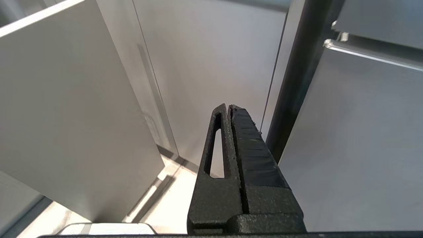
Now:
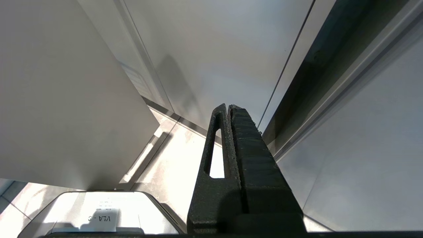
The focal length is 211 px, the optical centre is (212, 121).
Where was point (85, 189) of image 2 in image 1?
[91, 219]
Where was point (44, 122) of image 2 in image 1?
[78, 145]
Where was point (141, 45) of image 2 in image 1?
[158, 92]
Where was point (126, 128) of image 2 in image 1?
[136, 164]
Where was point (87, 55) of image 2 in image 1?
[119, 96]
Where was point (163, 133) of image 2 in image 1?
[167, 176]
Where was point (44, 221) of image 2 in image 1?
out of view
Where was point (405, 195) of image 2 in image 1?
[376, 207]
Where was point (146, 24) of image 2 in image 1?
[165, 76]
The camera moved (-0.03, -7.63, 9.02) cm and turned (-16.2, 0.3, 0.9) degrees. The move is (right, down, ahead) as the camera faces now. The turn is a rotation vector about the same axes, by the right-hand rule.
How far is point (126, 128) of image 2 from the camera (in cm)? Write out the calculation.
Match in image 1: (136, 164)
Lens distortion: small
Without the rotation = (136, 164) rotated by (16.2, -0.3, -0.9) degrees = (136, 105)
Parallax in y = 105 − 128 = -23 px
Pixels from centre = 105 − 121 = -16 px
Depth = (focal length × move down − pixels from centre × move ahead) ÷ parallax = (211 × (-7.63) − (-16) × 9.02) ÷ (-23) = (-1609.93 − (-144.32)) ÷ (-23) = -1465.61 ÷ (-23) = 63.7 cm
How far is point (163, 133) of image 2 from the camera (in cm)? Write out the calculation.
Match in image 1: (167, 176)
Lens distortion: small
Without the rotation = (167, 176) rotated by (16.2, -0.3, -0.9) degrees = (168, 116)
Parallax in y = 116 − 133 = -17 px
Pixels from centre = 116 − 121 = -5 px
Depth = (focal length × move down − pixels from centre × move ahead) ÷ parallax = (211 × (-7.63) − (-5) × 9.02) ÷ (-17) = (-1609.93 − (-45.1)) ÷ (-17) = -1564.83 ÷ (-17) = 92.0 cm
